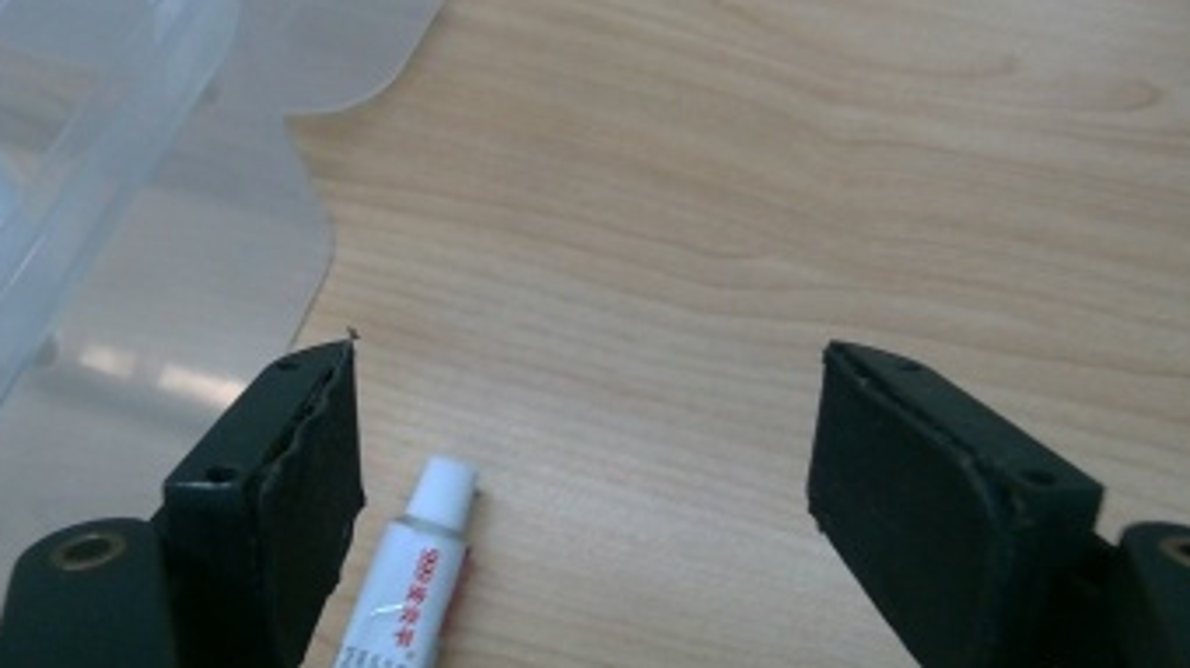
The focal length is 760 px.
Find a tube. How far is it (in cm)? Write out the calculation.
Location: (383, 634)
Edges: (359, 605), (439, 632)
Size in pixels = √((439 - 359)² + (632 - 605)²) = 84 px
Physical size ≈ 1.9 cm
Distance = focal length × physical size / size in pixels = 760 × 1.9 / 84 = 17.2 cm
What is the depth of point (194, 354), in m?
0.218
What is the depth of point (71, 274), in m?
0.126
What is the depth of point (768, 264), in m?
0.221
